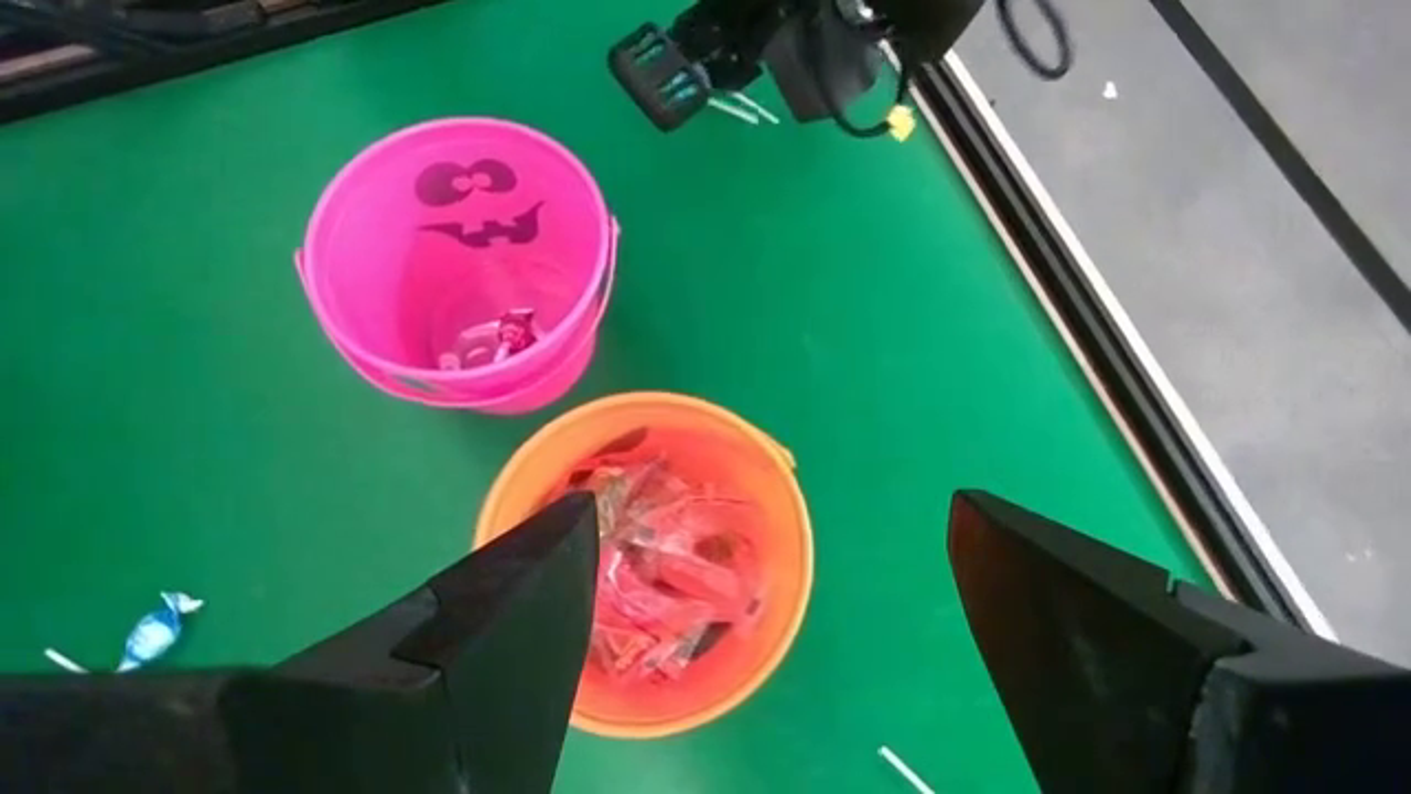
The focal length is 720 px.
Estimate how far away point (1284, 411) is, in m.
1.439
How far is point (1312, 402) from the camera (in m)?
1.449
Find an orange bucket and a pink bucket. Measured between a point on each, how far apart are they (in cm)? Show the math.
Orange bucket: at (737, 459), depth ~ 34.9 cm
Pink bucket: at (457, 254), depth ~ 45.0 cm
Offset in the image plane ~ 21.1 cm
Depth offset = 45.0 - 34.9 = 10.1 cm
Total distance = sqrt(offset in the image plane**2 + depth offset**2) = sqrt(21.1**2 + 10.1**2) = 23.4 cm
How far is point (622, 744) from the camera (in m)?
0.391
